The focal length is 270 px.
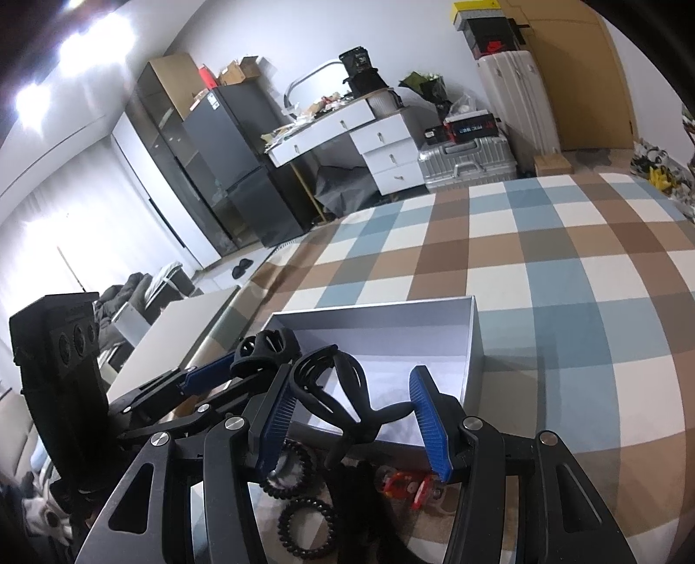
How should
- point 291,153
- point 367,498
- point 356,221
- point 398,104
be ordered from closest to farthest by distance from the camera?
point 367,498 → point 356,221 → point 398,104 → point 291,153

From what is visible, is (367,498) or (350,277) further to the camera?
(350,277)

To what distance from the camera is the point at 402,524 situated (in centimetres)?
12.1

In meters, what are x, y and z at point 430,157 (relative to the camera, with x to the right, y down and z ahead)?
(0.358, -0.693, 1.117)

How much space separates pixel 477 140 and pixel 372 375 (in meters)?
1.207

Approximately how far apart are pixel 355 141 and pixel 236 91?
1093 millimetres

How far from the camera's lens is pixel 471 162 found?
3.440 ft

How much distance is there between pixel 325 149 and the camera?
189.3 centimetres

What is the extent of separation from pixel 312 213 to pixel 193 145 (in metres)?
1.285

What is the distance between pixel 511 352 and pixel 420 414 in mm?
122

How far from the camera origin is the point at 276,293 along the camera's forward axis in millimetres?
427

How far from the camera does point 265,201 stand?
1875 mm

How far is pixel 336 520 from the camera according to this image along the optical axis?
5.07 inches

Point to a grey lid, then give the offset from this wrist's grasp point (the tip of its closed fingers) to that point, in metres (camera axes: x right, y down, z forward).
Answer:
(182, 321), offset (-0.342, 0.003, 0.319)

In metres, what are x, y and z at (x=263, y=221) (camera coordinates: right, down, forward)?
(-0.747, -0.657, 2.027)

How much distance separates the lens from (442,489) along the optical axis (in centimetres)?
12.4

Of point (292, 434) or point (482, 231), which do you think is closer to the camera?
point (292, 434)

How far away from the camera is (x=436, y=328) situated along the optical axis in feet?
0.604
